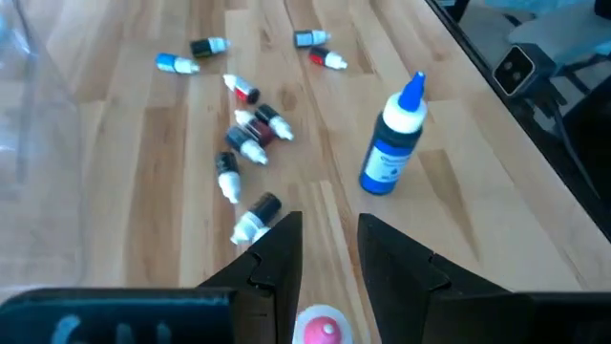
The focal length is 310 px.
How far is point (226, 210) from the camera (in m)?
0.269
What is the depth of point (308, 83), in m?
0.369
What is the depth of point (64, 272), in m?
0.232
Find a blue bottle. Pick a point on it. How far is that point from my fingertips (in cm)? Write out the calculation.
Where the fingertips would meet: at (336, 228), depth ~ 11.0 cm
Blue bottle: at (391, 143), depth ~ 22.6 cm
Forward = object depth - fingertip depth = 22.6 - 11.0 = 11.6 cm
Right of the fingertips ~ 5.1 cm
Down from the fingertips ~ -4.2 cm
Distance = sqrt(forward**2 + right**2 + down**2) = sqrt(11.6**2 + 5.1**2 + (-4.2)**2) = 13.3 cm
